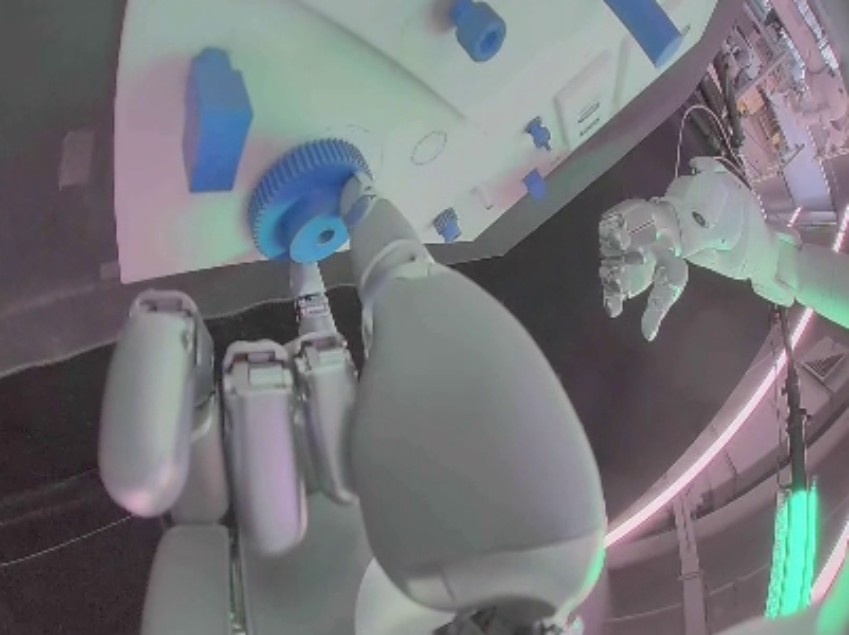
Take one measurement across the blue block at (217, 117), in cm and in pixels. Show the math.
Real size ≈ 3.2 cm
Edge pixels: (214, 192), (221, 48)
Apparent size = √((221 - 214)² + (192 - 48)²) = 144 px
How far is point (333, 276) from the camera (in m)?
0.243
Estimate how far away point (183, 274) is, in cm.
12.9
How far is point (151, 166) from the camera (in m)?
0.069
